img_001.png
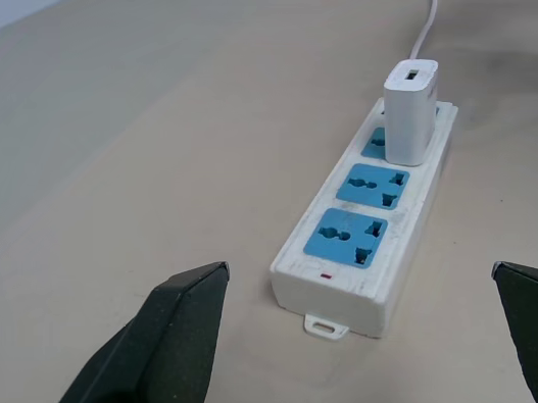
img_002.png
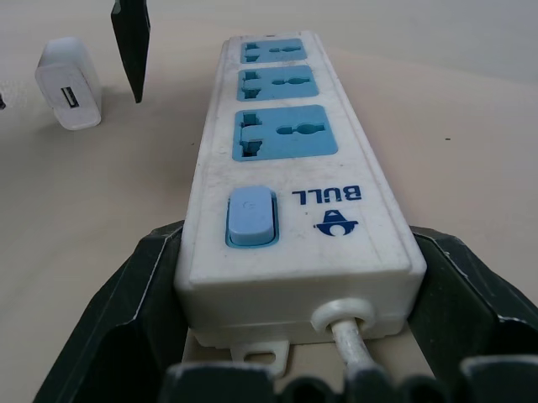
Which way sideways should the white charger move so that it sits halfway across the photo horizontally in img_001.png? left
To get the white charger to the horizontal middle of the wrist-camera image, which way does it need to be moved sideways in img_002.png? right
